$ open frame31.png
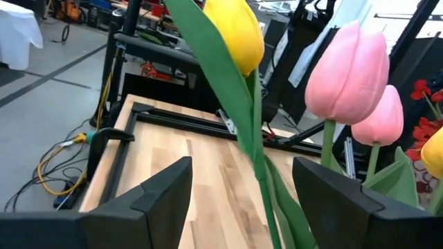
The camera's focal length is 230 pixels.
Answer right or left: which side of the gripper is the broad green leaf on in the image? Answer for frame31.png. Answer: right
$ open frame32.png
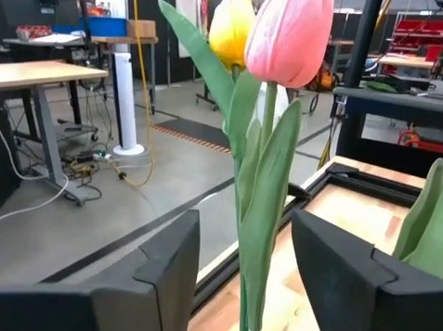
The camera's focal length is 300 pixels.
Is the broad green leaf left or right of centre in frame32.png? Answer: right
